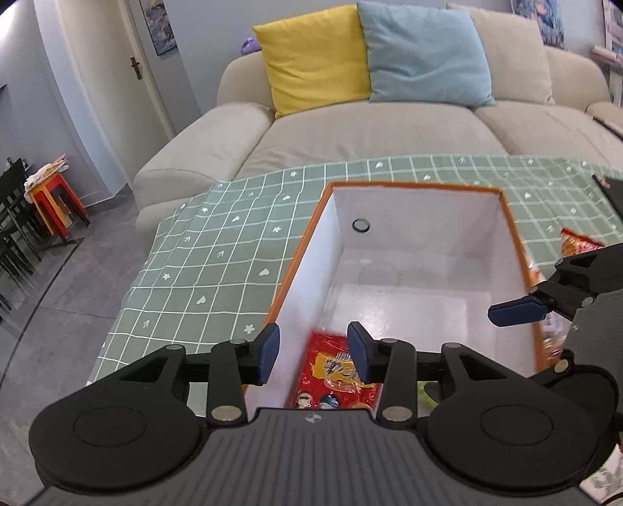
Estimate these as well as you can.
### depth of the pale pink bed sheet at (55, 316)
I can't see the pale pink bed sheet here.

### Where in the image can you see the green checked tablecloth?
(203, 257)

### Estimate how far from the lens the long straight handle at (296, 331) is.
This photo doesn't show any long straight handle.

### what depth is the sofa at (389, 129) at
About 68.9 cm

